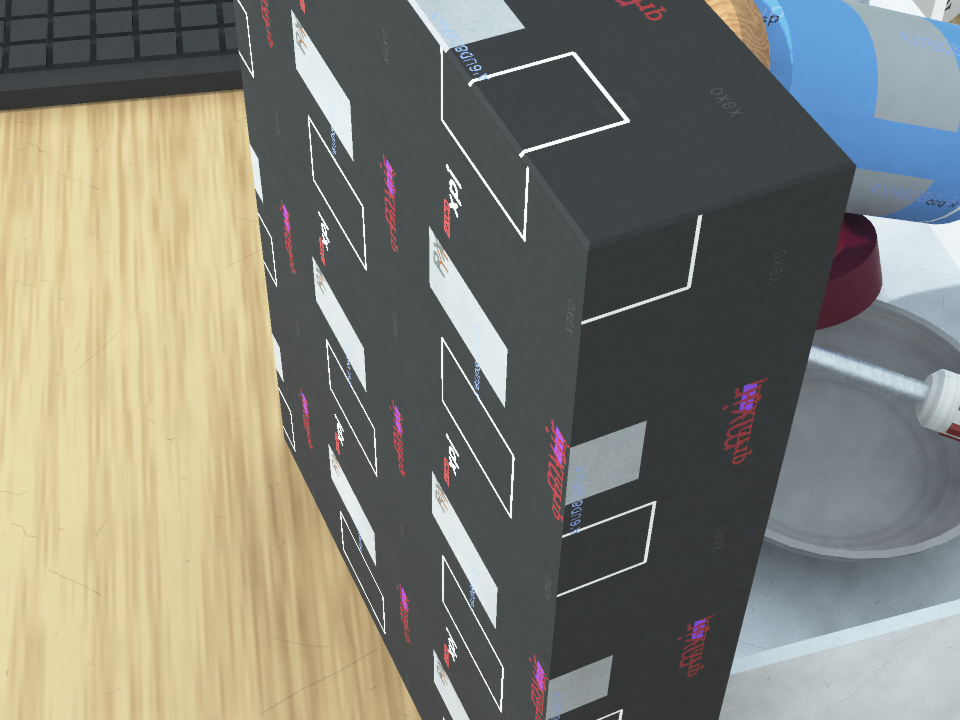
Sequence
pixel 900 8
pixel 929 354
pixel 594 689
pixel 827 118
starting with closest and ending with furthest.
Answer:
pixel 594 689
pixel 827 118
pixel 929 354
pixel 900 8

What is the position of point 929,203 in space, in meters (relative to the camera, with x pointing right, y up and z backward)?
(0.159, 0.055, -0.571)

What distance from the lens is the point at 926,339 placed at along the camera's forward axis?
0.593 metres

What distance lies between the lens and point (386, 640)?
20.89 inches

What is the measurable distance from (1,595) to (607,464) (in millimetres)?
305

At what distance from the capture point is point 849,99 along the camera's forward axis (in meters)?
0.525

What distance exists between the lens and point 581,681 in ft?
1.224

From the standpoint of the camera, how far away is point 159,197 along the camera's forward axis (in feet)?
2.231

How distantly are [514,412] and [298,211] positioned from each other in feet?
0.488

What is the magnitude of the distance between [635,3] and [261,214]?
8.64 inches

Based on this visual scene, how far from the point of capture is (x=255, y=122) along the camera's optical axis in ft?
1.546

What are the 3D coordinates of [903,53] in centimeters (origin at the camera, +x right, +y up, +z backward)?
(14.1, 10.2, -54.0)

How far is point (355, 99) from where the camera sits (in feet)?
1.200

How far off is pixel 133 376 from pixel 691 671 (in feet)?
0.962

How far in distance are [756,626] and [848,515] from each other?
5.7cm

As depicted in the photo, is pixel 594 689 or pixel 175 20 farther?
pixel 175 20

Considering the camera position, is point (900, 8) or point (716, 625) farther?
point (900, 8)

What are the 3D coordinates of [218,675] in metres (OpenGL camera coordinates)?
(-0.085, -0.103, -0.527)

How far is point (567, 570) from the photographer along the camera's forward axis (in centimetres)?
33.5

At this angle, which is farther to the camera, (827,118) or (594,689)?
(827,118)

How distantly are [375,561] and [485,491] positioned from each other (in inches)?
5.85

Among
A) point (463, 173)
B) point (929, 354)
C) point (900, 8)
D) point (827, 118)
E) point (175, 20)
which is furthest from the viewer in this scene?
point (175, 20)

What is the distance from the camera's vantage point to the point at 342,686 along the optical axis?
0.525m
